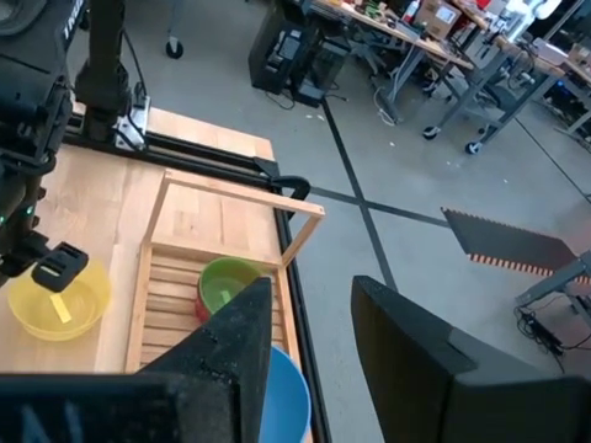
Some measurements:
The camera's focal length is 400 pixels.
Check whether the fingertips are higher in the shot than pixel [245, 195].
No.
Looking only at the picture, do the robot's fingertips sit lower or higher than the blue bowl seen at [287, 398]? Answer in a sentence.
The robot's fingertips are higher in the picture.
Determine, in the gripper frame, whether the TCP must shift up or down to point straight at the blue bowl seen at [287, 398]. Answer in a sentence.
In gripper coordinates, pointing straight at the blue bowl seen at [287, 398] requires the gripper to move down.
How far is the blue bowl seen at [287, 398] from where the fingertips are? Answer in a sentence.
The distance separating the blue bowl from the fingertips is 38.7 cm.
